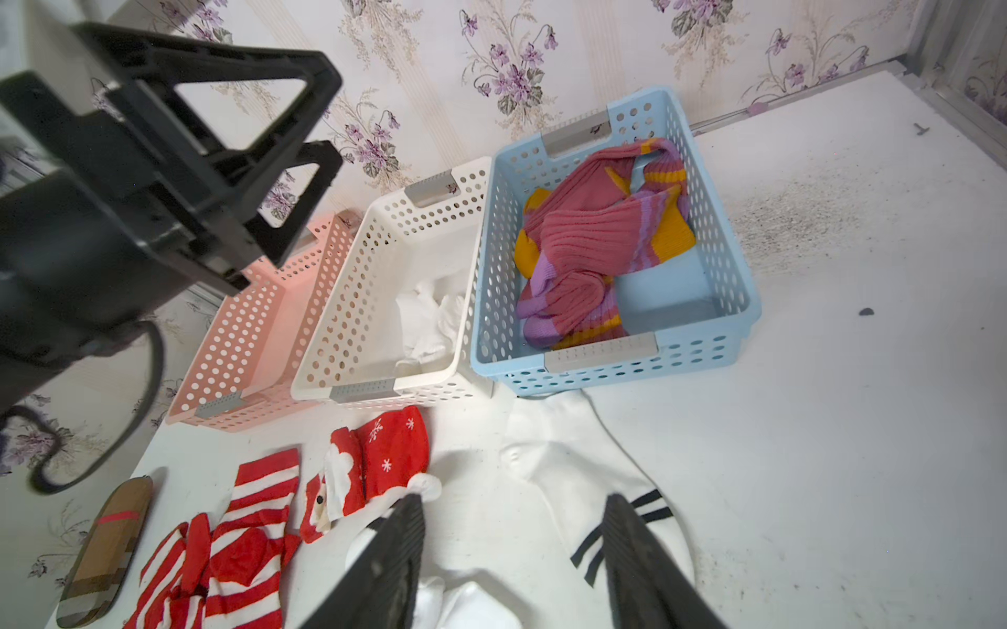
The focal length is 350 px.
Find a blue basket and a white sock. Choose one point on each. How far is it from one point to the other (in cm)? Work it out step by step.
Blue basket: at (690, 306), depth ≈ 32.6 cm
White sock: at (561, 451), depth ≈ 30.3 cm
Gap across the image ≈ 16.9 cm
Depth gap = 32.6 - 30.3 = 2.3 cm
Straight-line distance = sqrt(gap across the image^2 + depth gap^2) = sqrt(16.9^2 + 2.3^2) = 17.1 cm
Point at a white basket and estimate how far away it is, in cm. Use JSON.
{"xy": [421, 230], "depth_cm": 55.6}
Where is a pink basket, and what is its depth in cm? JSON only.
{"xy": [264, 368], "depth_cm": 56.9}
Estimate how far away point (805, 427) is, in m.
0.25
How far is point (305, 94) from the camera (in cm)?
15.5
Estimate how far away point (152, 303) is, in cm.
15.0
